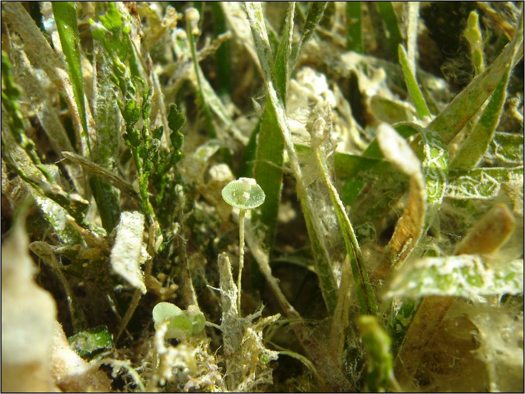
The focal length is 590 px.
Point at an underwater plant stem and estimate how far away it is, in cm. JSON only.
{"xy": [240, 257], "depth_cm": 10.7}
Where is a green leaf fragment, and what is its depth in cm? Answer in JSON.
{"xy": [482, 129], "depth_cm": 11.8}
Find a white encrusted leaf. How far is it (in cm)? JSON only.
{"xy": [129, 250], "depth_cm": 9.7}
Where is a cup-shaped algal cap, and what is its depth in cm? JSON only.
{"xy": [243, 194], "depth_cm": 10.3}
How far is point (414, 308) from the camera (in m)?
0.106
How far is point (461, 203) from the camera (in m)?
0.123
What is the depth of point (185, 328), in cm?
10.2
